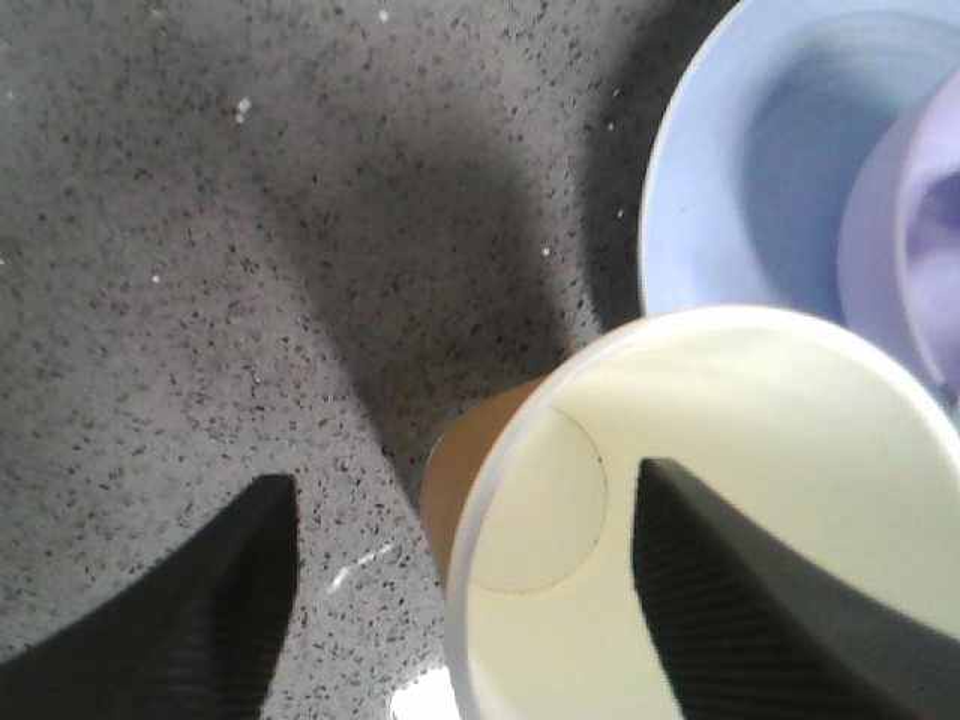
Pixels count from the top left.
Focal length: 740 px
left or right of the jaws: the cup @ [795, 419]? In the photo, the cup @ [795, 419] is found to the right of the gripper.
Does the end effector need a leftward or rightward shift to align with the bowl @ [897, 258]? From the hand's current position, the bowl @ [897, 258] is to the right.
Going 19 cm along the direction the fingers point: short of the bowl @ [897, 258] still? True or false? False.
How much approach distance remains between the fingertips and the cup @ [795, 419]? Ignoring sideways offset, the cup @ [795, 419] is ahead of the fingertips along the gripper's pointing direction by 2.6 cm.
